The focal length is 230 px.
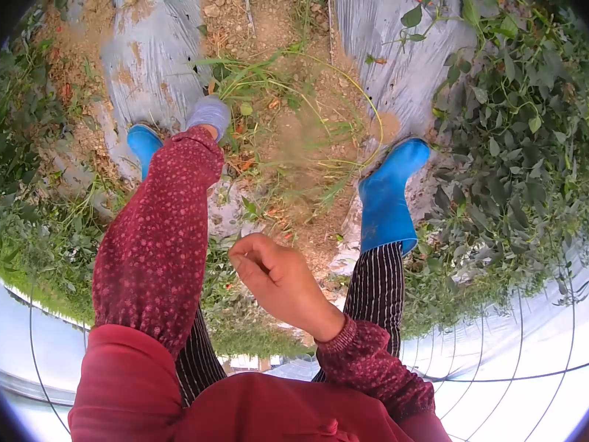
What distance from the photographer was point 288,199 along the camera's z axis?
792 millimetres

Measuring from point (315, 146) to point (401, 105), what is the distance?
22.8cm

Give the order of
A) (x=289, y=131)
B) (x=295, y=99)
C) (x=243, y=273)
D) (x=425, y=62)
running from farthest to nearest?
(x=289, y=131), (x=295, y=99), (x=425, y=62), (x=243, y=273)

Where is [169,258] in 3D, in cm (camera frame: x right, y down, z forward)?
(-11.1, 3.3, 17.7)

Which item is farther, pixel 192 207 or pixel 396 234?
pixel 396 234

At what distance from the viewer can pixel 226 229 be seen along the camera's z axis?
734mm

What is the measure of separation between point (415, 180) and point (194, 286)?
59.2 cm

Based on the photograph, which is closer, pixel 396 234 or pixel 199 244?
pixel 199 244

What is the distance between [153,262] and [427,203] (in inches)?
29.31

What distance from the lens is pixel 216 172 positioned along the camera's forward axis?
32.9 centimetres

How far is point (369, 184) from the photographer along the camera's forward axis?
53.1 centimetres

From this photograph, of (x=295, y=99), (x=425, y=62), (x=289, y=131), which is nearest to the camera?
(x=425, y=62)

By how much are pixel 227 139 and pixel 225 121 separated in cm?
17.1

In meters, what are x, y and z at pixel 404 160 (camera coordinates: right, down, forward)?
(0.250, -0.137, 0.458)

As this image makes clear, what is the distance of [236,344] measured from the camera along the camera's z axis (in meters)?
2.126

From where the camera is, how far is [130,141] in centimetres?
37.6

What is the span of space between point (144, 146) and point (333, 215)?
62.2 centimetres

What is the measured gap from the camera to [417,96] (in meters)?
0.365

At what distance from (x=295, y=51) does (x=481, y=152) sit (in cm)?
43.0

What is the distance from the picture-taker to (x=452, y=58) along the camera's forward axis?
266mm

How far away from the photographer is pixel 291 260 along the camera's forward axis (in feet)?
0.720

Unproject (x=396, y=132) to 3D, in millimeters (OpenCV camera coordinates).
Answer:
(231, -202, 450)

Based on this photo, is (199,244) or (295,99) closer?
(199,244)
